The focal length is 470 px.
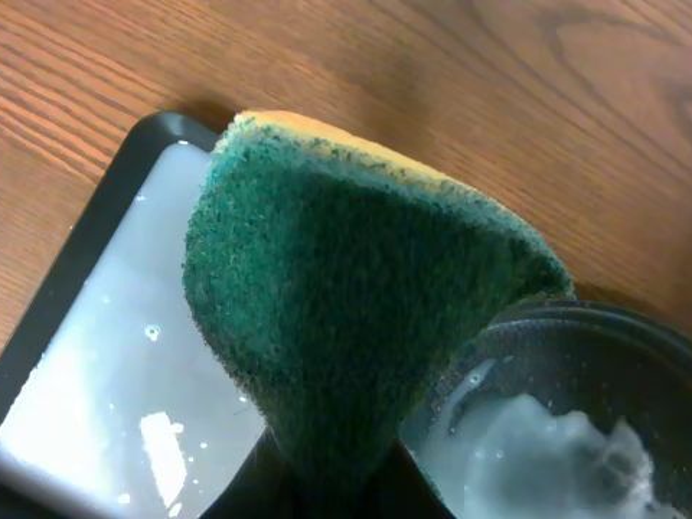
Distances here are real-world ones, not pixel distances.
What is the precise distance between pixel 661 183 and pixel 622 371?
14.3 centimetres

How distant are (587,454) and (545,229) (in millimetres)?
159

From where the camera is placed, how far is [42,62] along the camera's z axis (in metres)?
0.299

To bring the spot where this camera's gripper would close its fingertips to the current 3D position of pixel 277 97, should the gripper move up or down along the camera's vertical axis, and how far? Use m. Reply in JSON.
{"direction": "up", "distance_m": 0.145}

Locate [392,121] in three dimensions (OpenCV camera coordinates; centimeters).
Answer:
(3.2, -9.6, 32.9)

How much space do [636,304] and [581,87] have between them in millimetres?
165

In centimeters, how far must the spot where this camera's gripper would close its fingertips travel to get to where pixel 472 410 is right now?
25.3

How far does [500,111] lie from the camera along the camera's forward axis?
33.8 cm

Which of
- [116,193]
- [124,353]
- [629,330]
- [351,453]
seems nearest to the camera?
[351,453]

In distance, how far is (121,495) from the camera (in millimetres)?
304

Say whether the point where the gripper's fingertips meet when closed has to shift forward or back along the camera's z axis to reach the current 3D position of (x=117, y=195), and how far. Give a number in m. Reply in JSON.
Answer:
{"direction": "forward", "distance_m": 0.189}

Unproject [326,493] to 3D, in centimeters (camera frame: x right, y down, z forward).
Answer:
(-0.3, 3.5, 6.9)

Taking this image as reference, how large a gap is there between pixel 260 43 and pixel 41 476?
0.324 meters

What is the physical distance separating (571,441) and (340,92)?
0.289 metres

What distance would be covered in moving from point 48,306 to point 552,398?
13.08 inches

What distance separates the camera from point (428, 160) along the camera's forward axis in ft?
1.088

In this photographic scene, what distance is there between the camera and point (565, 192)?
0.344 metres

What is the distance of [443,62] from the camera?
0.333m

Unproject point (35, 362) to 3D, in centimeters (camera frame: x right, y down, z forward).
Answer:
(-20.1, 6.7, 29.3)

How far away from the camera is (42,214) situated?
299mm

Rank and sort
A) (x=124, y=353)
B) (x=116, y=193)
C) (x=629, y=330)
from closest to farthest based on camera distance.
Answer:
(x=116, y=193)
(x=124, y=353)
(x=629, y=330)

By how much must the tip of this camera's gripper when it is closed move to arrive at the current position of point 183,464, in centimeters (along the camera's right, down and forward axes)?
(-10.5, 10.4, 21.4)

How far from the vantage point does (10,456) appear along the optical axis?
0.968 ft

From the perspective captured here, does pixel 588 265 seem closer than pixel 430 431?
No

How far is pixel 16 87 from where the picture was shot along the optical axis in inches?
11.69

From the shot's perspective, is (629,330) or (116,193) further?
(629,330)

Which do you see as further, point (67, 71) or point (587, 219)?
point (587, 219)
